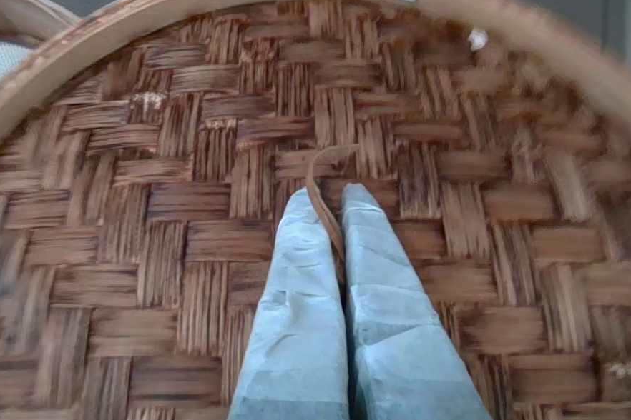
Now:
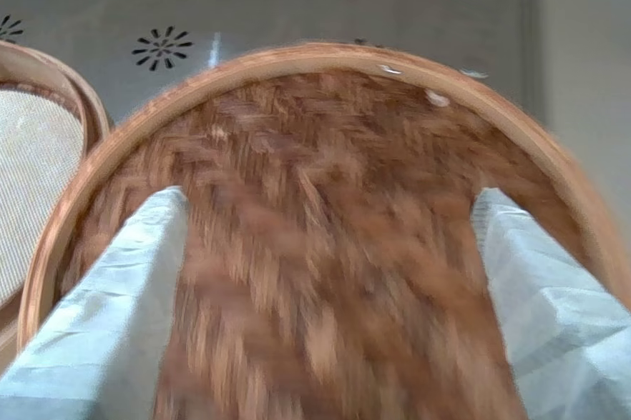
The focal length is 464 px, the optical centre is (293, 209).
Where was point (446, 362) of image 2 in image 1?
out of view
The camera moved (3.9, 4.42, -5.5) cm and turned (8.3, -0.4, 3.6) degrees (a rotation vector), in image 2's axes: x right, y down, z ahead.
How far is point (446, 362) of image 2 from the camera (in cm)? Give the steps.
Match in image 1: out of view, so can't triangulate
Estimated depth ≈ 19.6 cm
